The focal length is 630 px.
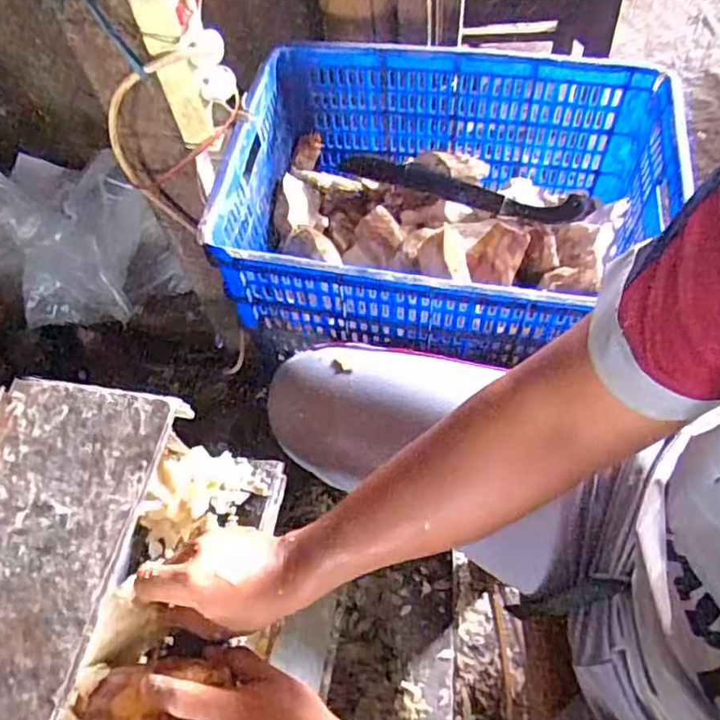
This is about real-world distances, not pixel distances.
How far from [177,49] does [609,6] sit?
101.8cm

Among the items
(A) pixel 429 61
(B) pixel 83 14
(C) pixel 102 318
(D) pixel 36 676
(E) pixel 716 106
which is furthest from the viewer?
(E) pixel 716 106

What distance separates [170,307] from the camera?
1.427m

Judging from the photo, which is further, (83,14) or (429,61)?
(429,61)

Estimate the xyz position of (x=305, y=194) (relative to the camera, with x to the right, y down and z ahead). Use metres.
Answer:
(-0.093, -0.283, 1.056)

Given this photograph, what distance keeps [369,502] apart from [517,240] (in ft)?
1.859

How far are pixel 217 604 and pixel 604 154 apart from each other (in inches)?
34.90

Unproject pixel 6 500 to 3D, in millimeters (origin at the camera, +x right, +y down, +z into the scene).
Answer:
(-277, 109, 498)

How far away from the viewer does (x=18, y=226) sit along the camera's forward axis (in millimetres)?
1294

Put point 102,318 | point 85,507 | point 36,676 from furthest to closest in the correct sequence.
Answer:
point 102,318, point 85,507, point 36,676

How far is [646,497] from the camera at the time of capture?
1.662 ft

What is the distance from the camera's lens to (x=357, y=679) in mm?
1109

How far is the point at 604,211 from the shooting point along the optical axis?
0.992 metres

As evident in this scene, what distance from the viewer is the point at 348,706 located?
42.64 inches

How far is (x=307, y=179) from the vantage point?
1.057 meters

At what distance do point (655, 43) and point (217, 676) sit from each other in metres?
1.907

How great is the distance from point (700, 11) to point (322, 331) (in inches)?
62.31

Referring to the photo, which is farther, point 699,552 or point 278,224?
point 278,224

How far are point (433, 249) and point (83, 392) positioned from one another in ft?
1.667

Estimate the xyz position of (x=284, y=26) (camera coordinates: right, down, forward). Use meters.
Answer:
(-0.142, -0.629, 1.156)

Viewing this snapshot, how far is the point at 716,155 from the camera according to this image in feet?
5.004

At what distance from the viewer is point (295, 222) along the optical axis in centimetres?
104.3

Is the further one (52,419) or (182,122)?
(182,122)
